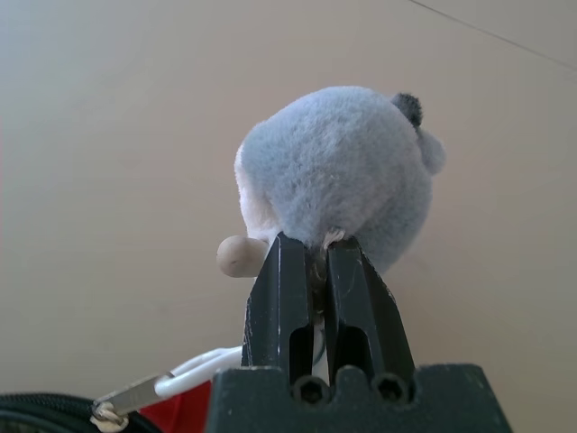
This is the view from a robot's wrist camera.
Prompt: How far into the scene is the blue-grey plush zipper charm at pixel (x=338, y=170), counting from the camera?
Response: 105 mm

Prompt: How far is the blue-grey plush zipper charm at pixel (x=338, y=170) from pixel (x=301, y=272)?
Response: 33 mm

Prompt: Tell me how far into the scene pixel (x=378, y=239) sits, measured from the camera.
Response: 118 mm

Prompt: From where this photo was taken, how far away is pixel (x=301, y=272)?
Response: 93 mm

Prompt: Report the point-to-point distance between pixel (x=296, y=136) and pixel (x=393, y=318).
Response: 60 mm

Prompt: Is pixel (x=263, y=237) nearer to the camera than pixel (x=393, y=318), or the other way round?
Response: pixel (x=393, y=318)

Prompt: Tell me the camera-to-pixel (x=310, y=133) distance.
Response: 108 mm

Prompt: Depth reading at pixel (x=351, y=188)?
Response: 106 mm

